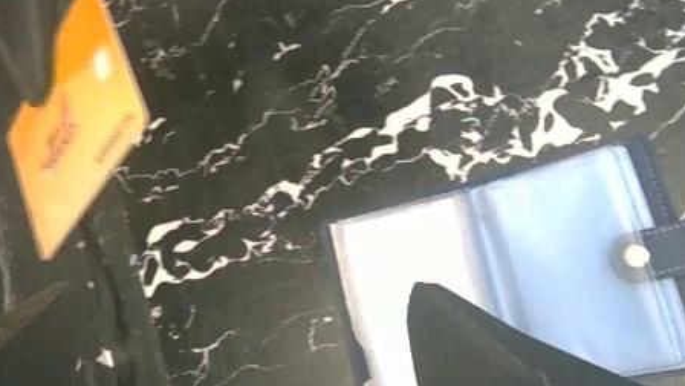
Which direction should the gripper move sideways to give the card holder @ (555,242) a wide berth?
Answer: Left.
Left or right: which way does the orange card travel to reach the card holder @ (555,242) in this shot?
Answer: Right.
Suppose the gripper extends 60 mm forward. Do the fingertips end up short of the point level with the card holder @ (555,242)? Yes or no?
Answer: Yes.
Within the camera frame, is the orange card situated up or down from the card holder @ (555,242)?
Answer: Up.
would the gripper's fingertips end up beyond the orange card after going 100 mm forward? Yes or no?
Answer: Yes.
